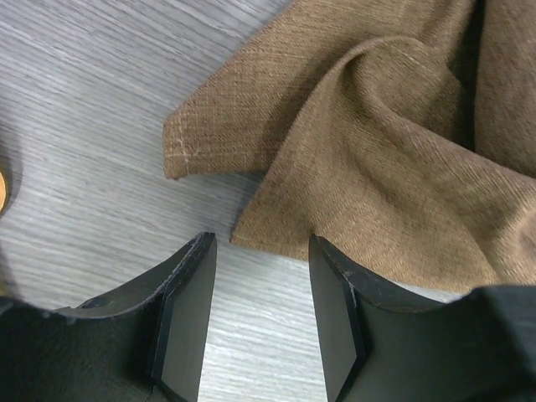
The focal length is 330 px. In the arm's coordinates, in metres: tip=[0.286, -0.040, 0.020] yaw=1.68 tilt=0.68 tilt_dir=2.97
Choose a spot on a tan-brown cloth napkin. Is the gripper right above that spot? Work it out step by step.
Tan-brown cloth napkin: at (383, 113)
Going straight down, the gripper lands at: (258, 238)
Error right in the picture ≈ 0.051 m
Error up in the picture ≈ 0.057 m
Picture right, in the arm's axes = (cos(yaw), sin(yaw)) = (cos(1.68), sin(1.68)) = (-0.109, 0.994)
Picture up, in the arm's axes = (-sin(yaw), cos(yaw)) = (-0.994, -0.109)
Move = error right × picture right + error up × picture up = 0.051 × (-0.109, 0.994) + 0.057 × (-0.994, -0.109) = (-0.062, 0.044) m
Target = tip + move = (0.286, -0.040) + (-0.062, 0.044) = (0.224, 0.004) m
Distance to move = √((-0.062)² + 0.044²) = 0.076 m
Lined up (within 0.02 m)? 0.076 ≥ 0.02, so no
